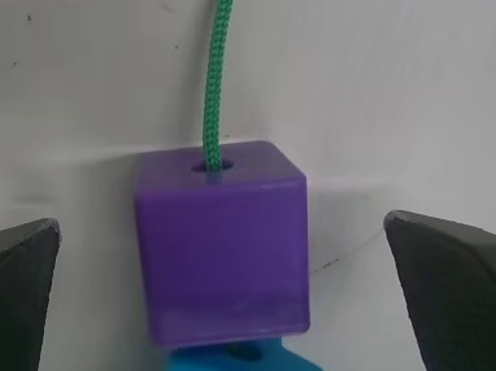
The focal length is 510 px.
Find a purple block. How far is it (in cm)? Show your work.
Location: (222, 238)
Edges: (218, 172), (235, 340)
Size in pixels = sqrt((235 - 218)^2 + (340 - 172)^2) = 169 px
True size ≈ 3.0 cm
Distance = focal length * true size / size in pixels = 510 * 3.0 / 169 = 9.1 cm
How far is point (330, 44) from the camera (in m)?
0.106
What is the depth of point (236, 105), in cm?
10.8
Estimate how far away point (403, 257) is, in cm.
9.6
